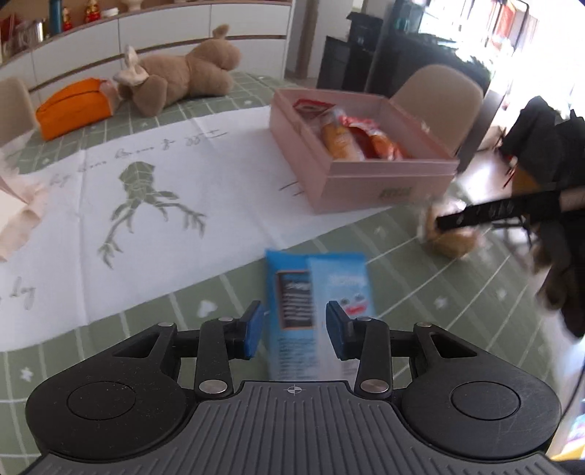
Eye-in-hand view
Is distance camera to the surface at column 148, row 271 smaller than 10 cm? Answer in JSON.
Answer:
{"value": false}
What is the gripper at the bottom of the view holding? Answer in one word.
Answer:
Nothing
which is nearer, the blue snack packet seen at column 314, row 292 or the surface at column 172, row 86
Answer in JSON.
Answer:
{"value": "blue snack packet seen at column 314, row 292"}
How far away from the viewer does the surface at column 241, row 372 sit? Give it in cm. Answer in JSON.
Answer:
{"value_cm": 17.7}
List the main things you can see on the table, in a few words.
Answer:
Blue packet, pink box with packages, brown plush toy, orange pouch
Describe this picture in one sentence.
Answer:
A black gripper is over a table with a green and white patterned cloth, where a blue packet lies near a pink box of packaged items and a brown stuffed toy sits at the far side.
